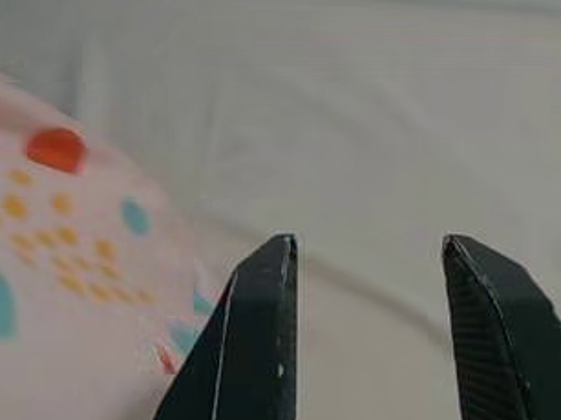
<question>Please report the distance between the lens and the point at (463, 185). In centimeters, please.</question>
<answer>64.7 centimeters.</answer>
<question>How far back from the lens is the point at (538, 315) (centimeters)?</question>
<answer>Maybe 8.4 centimeters.</answer>
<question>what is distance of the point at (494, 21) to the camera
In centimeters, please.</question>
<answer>About 88.6 centimeters from the camera.</answer>
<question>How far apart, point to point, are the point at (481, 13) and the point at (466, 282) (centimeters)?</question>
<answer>It's about 87.5 centimeters.</answer>
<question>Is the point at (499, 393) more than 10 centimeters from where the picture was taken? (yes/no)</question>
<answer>no</answer>
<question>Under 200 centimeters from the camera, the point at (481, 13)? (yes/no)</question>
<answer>yes</answer>
